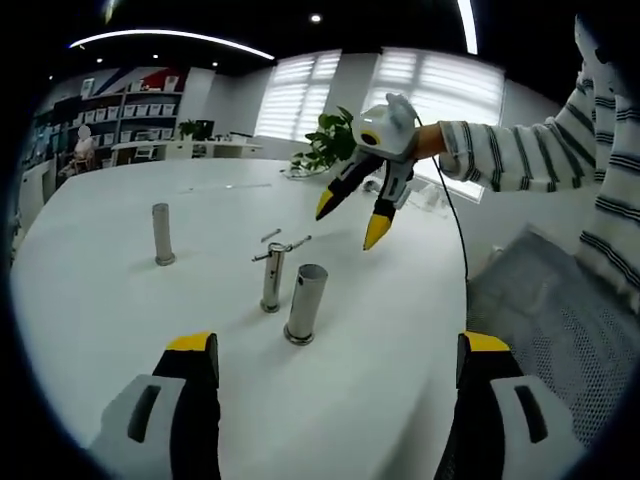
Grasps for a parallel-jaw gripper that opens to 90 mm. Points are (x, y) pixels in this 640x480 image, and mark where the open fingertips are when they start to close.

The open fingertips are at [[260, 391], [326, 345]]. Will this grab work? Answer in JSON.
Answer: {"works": false, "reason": "misses"}

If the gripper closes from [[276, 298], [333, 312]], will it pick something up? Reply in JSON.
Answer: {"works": true}

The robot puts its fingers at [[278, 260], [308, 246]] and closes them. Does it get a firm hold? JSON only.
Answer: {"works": false, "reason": "misses"}

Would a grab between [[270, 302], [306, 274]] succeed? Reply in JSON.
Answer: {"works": false, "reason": "slips"}

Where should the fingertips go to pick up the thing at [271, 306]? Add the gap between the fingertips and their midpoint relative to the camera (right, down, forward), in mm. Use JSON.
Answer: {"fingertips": [[248, 281], [300, 274]], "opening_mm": 47, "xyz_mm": [-48, 28, 171]}

